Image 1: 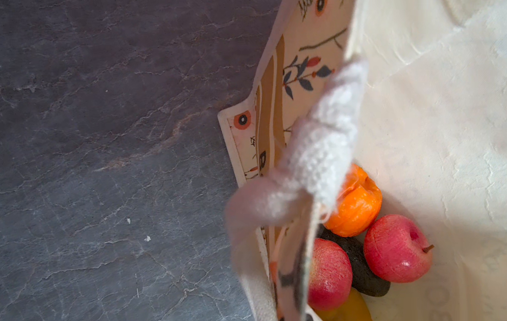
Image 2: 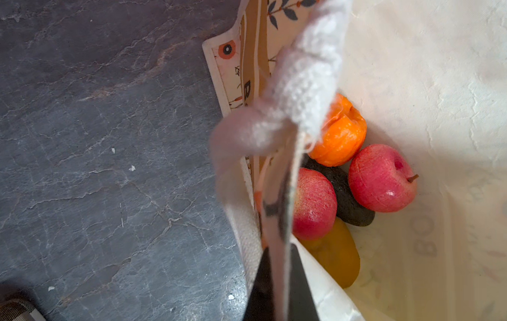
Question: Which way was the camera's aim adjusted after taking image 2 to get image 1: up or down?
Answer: up

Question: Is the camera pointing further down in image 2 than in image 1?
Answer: yes

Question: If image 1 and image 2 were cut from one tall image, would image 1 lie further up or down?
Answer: up

